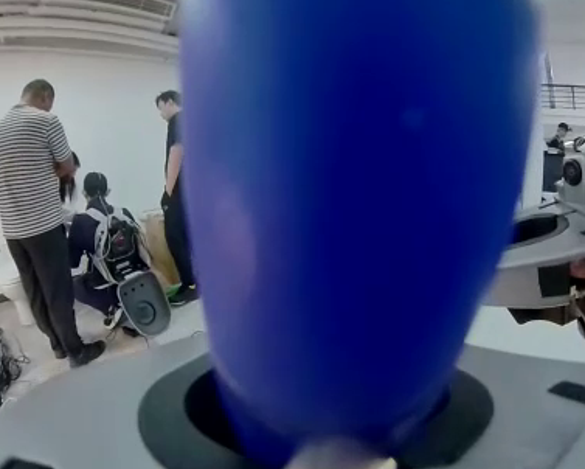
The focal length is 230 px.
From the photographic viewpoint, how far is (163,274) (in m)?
2.323

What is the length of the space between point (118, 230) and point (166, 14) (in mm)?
2053

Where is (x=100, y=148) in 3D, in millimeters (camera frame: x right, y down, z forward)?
(-2060, -848, 2028)

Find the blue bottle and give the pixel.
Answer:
(354, 125)

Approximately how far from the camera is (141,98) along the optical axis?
2208 mm

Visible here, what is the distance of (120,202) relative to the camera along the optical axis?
2301 millimetres

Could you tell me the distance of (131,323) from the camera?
1.442 metres

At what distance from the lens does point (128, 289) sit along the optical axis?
1404mm

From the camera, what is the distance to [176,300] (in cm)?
185.2

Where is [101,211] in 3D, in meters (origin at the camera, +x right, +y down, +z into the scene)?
(-1.288, -0.120, 1.361)

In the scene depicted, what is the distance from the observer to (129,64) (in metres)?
1.987

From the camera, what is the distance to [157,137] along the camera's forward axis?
8.053ft
